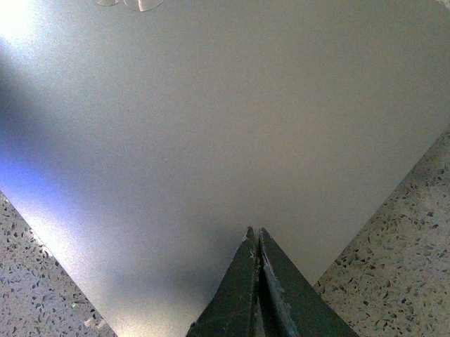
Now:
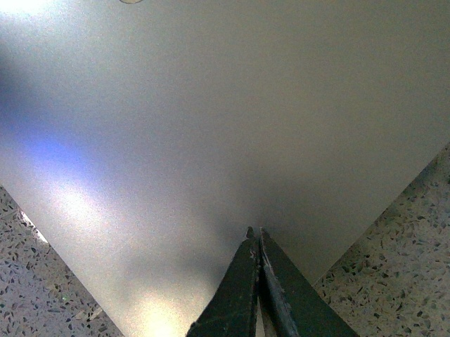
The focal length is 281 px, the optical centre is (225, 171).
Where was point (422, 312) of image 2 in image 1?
[405, 299]
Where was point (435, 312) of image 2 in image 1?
[417, 299]
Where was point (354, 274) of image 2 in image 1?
[345, 266]
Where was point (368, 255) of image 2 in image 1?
[357, 250]
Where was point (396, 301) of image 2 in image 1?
[383, 290]
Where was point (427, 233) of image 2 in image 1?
[408, 229]
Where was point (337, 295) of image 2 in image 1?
[330, 285]
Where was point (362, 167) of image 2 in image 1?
[349, 172]
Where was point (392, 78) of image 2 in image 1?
[373, 95]
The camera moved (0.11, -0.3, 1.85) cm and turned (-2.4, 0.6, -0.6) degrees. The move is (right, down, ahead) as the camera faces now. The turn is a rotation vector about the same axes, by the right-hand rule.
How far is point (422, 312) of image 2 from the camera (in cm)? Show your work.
Same point in image 1: (405, 299)
Lens distortion: small
Corrected for the turn = (405, 299) rotated by (2.4, -0.6, 0.6) degrees = (396, 286)
Parallax in x = 396 - 422 = -26 px
Pixels from centre = 396 - 225 = 171 px
Depth = (focal length · move right - pixels from centre · move ahead) / parallax = (281 · 0.11 - 171 · 1.85) / (-26) = (30.91 - 316.35) / (-26) = -285.44 / (-26) = 11.0 cm
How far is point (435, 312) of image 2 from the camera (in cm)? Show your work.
Same point in image 1: (417, 299)
Lens distortion: small
Corrected for the turn = (417, 299) rotated by (2.4, -0.6, 0.6) degrees = (408, 286)
Parallax in x = 408 - 435 = -27 px
Pixels from centre = 408 - 225 = 183 px
Depth = (focal length · move right - pixels from centre · move ahead) / parallax = (281 · 0.11 - 183 · 1.85) / (-27) = (30.91 - 338.55) / (-27) = -307.64 / (-27) = 11.4 cm
